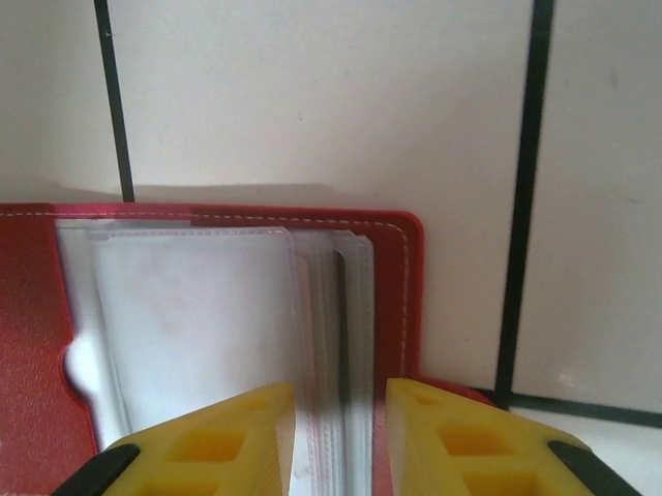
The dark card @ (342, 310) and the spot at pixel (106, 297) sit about 6.5 cm from each other.
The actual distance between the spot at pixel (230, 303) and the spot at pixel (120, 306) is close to 3.3 cm.
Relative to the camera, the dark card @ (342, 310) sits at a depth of 9.4 cm.
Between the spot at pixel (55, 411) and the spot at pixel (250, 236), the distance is 9.6 cm.
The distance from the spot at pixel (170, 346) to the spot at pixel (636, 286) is 10.8 cm.
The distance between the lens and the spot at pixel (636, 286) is 8.2 cm.
